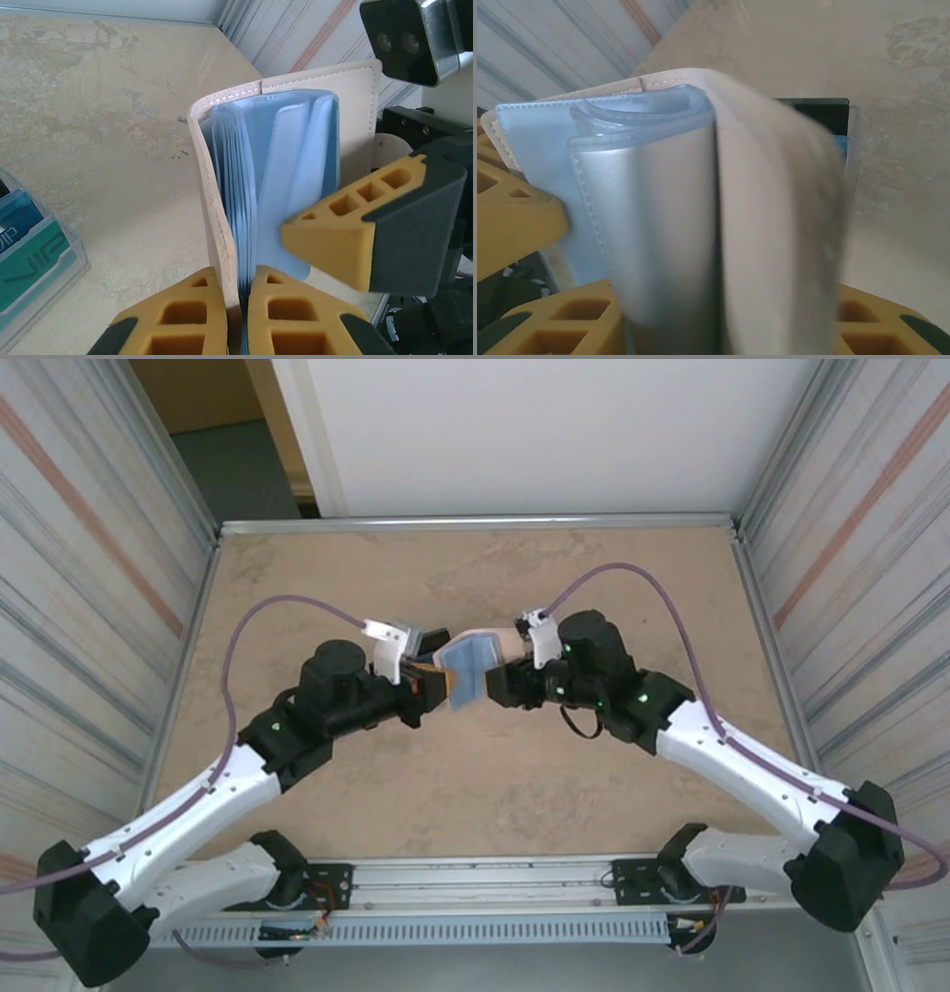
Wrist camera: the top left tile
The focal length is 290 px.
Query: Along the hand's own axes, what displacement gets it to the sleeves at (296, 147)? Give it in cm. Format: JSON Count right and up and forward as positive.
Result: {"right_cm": 2.2, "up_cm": 3.5, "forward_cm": 2.9}
